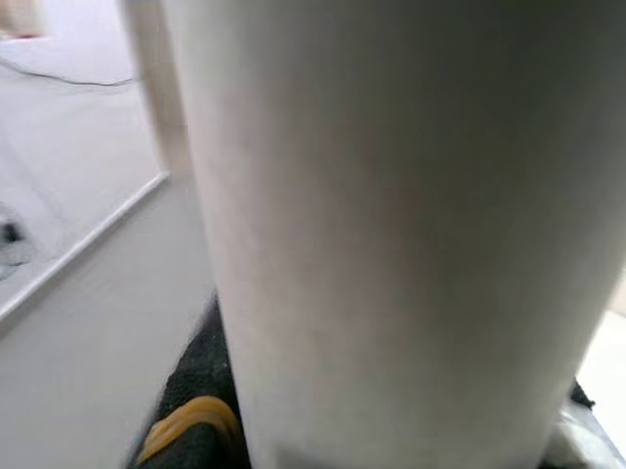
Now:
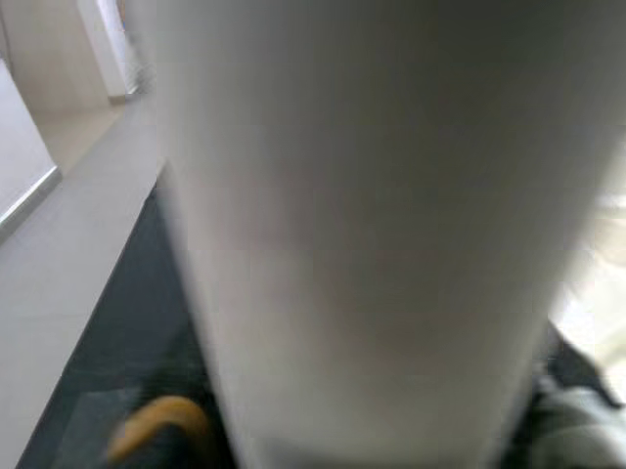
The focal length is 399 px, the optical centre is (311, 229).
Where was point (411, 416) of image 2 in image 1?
out of view
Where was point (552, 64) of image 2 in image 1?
out of view
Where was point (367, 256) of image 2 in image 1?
out of view
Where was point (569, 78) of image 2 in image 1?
out of view
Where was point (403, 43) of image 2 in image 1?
out of view
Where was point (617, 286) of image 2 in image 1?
out of view
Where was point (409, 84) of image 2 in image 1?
out of view
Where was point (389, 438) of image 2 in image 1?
out of view
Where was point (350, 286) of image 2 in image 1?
out of view
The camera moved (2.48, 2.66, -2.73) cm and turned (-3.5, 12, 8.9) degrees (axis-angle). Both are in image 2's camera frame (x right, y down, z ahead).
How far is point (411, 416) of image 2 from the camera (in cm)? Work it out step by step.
In image 1: out of view, so can't triangulate
Depth by eye ~ 6.2 cm
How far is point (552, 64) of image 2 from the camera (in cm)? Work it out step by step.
In image 1: out of view, so can't triangulate
Depth by eye ~ 4.3 cm
